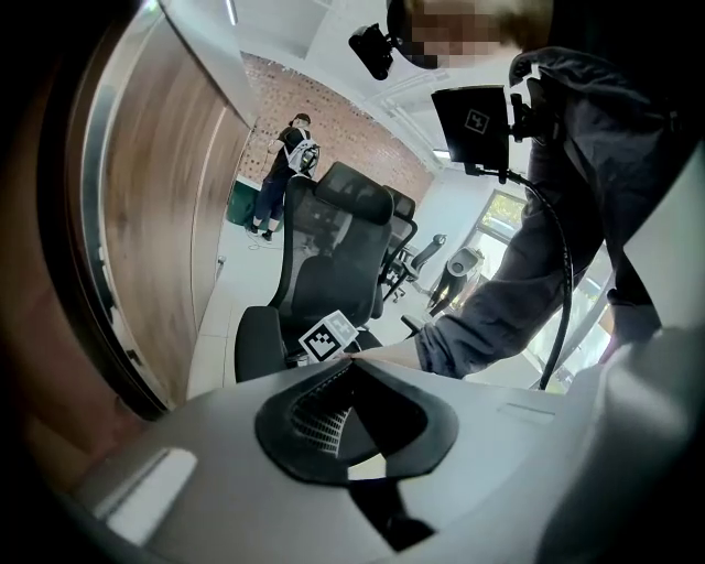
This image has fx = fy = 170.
Q: Can you tell how far point [377, 304] is from the camera? I need it in feet. Just the number.
A: 3.4
Q: How far does point [405, 134] sit from point [373, 308]? I need it in feet. Just the number.
A: 11.8
Q: Which is the closer of the two, point [397, 218] or point [277, 130]?
A: point [397, 218]
Q: Is point [373, 308] less than 7 feet from the camera? Return a boolean.
A: True
Q: Please tell me the depth of point [405, 134] as seen from the camera. I need it in feet. Just the number.
A: 8.6
